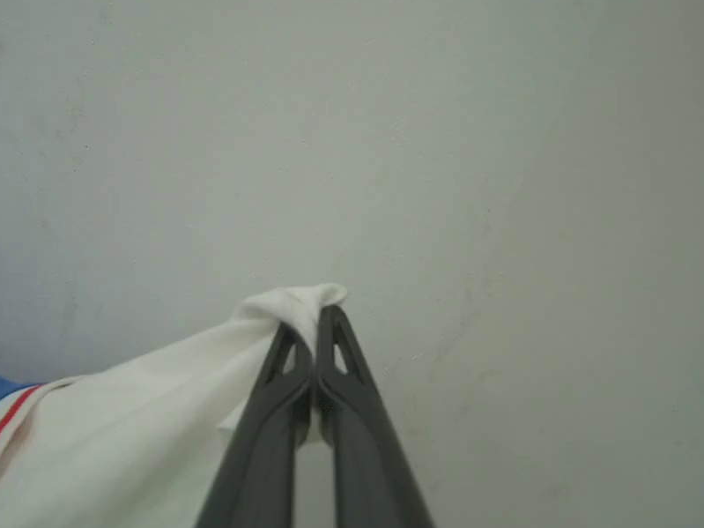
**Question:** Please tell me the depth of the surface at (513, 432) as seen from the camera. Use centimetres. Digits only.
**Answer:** 27.5

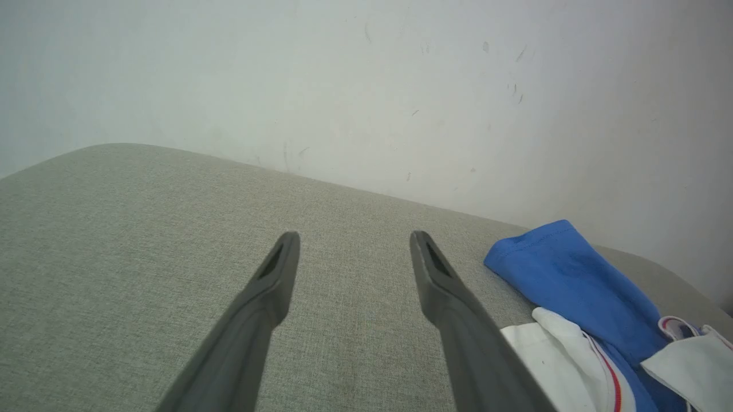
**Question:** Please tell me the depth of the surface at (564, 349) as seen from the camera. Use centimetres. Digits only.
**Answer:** 23.7

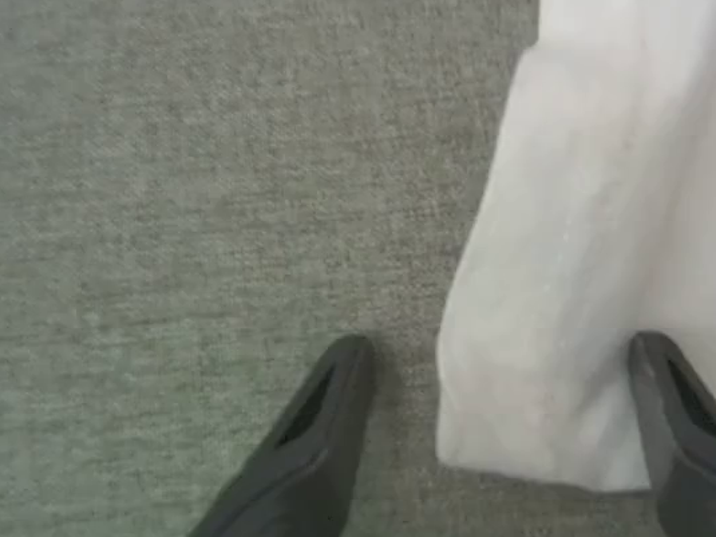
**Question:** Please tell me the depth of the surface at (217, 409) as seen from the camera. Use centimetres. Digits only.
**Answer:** 10.6

